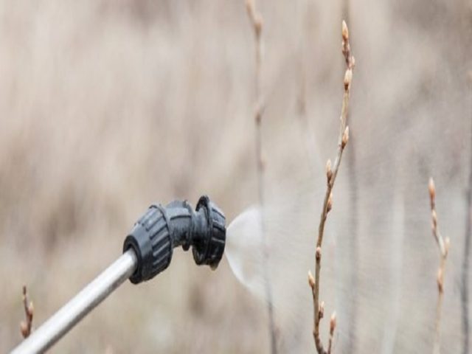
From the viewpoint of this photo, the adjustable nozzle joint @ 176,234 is 0.919 m away.
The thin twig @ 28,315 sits 1.001 m from the camera.
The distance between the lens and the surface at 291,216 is 1.167 m.
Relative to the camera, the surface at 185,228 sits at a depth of 0.928 m.
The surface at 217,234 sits 0.940 m from the camera.
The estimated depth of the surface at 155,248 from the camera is 0.897 m.
